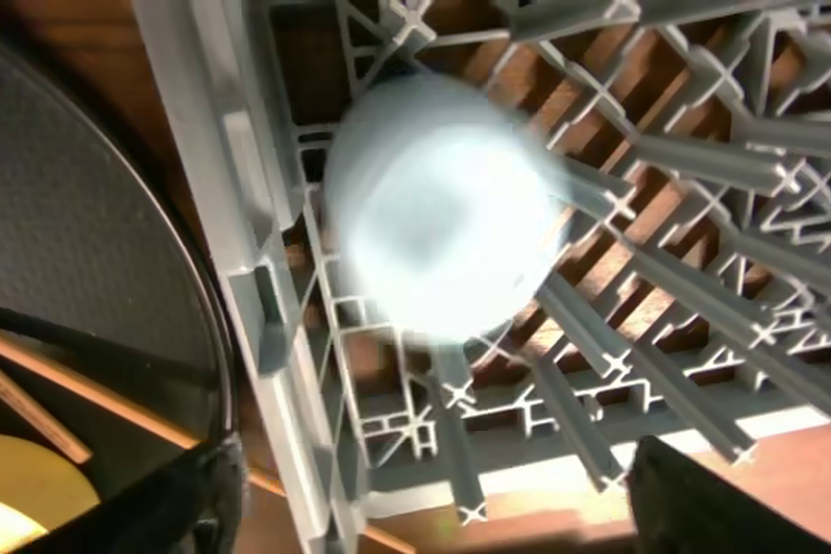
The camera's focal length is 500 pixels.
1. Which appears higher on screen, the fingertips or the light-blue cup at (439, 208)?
the light-blue cup at (439, 208)
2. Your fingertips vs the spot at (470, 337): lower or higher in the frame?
lower
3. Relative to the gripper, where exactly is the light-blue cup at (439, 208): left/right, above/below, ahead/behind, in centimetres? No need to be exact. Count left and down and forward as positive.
0, -4, 4
